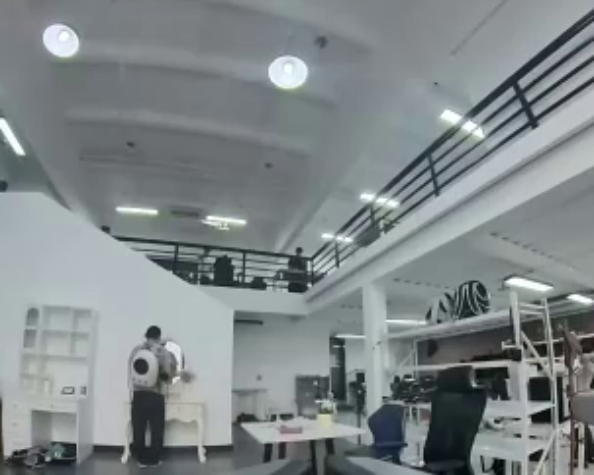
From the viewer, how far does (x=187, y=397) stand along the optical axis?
10.871 feet

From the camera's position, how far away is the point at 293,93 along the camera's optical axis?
5153 mm

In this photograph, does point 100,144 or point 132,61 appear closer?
point 132,61

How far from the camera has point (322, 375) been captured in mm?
5902

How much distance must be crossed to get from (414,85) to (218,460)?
625.2 cm

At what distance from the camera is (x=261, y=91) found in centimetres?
512.8

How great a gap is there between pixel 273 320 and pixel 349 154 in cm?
366.3

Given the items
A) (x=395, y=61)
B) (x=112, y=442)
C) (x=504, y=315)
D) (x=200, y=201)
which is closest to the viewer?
(x=504, y=315)

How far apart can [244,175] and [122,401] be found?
5.26 m

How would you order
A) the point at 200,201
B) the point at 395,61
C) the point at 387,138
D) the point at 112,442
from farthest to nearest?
the point at 200,201 > the point at 387,138 > the point at 395,61 > the point at 112,442

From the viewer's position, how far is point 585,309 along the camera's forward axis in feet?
13.83

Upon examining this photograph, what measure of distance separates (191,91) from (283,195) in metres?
3.31

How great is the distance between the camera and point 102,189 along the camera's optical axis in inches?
276.84

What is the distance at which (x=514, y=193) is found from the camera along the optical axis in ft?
6.81

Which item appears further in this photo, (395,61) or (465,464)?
(395,61)

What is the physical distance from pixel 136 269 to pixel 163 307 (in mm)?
642

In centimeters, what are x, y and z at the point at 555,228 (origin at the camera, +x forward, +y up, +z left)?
(264.0, 23.6, -280.3)

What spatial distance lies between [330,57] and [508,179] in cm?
352.9

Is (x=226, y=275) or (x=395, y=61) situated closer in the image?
(x=395, y=61)

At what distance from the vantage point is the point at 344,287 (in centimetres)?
443.7

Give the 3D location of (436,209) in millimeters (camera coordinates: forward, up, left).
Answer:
(2756, 314, -1343)

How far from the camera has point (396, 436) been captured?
75.34 inches

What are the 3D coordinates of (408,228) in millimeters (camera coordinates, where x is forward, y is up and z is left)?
(3104, 122, -1199)
